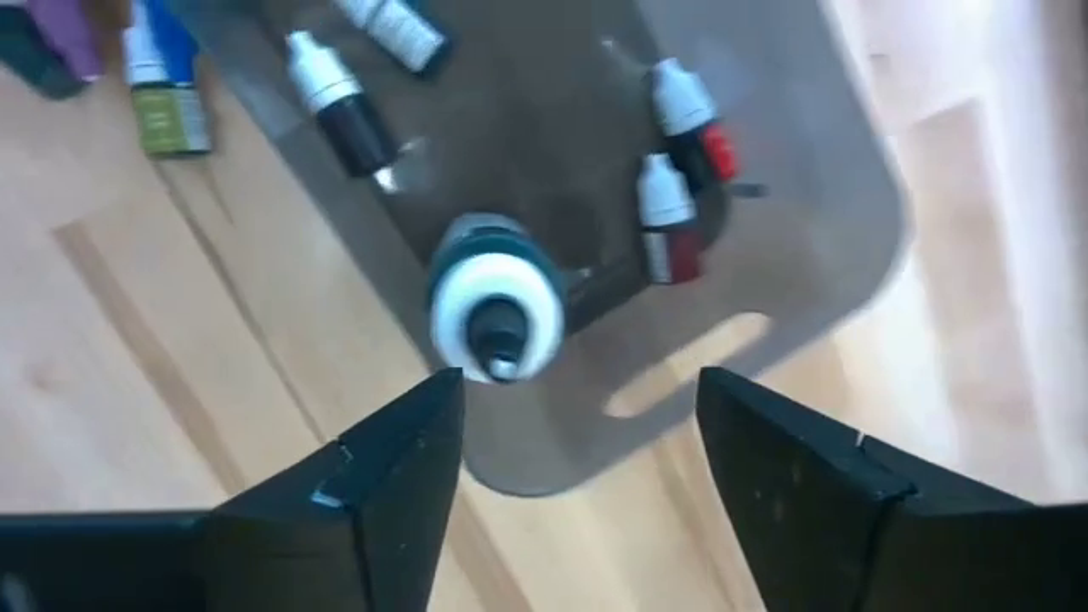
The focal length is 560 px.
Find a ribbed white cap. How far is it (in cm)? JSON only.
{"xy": [667, 206], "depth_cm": 20.3}
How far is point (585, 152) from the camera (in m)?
0.213
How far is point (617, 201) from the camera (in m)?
0.218
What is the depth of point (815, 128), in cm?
22.3
